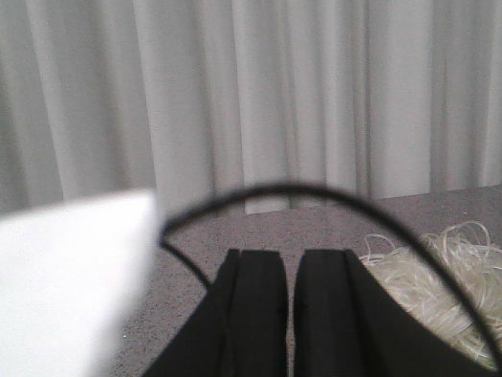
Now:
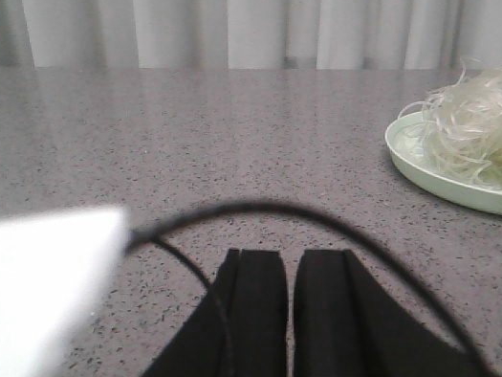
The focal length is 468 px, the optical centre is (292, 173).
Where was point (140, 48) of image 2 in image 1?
hidden
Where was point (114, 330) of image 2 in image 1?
out of view
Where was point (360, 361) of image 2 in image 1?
on the gripper
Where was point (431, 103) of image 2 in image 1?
hidden
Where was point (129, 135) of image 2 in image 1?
hidden
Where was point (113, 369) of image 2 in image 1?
out of view
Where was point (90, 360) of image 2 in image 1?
out of view
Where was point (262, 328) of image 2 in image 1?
on the gripper
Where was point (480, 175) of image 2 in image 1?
hidden
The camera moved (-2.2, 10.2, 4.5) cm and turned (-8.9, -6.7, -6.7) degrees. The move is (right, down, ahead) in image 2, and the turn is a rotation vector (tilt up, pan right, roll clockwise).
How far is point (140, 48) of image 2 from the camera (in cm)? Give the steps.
Same point in image 1: hidden, so can't triangulate
Depth ≈ 68.7 cm
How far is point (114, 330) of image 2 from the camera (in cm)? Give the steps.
Same point in image 1: out of view, so can't triangulate
Depth ≈ 21.2 cm
